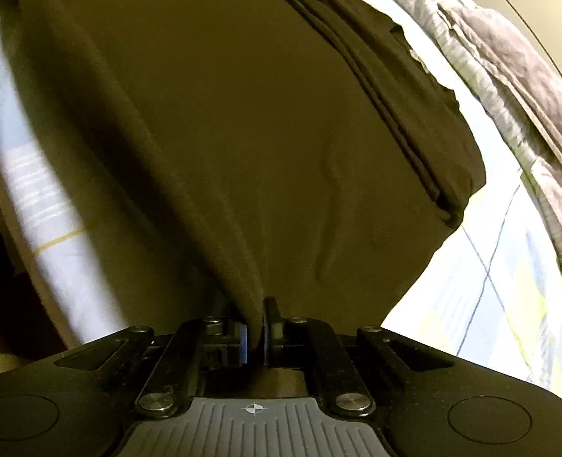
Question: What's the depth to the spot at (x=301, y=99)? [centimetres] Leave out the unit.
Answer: 26

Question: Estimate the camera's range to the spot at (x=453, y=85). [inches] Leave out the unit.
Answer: 22

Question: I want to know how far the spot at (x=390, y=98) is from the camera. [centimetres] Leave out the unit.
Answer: 34

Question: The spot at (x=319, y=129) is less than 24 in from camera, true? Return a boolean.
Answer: true

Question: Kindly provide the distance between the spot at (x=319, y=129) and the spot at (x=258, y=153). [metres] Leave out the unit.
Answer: 0.06

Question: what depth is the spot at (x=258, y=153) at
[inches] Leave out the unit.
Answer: 9

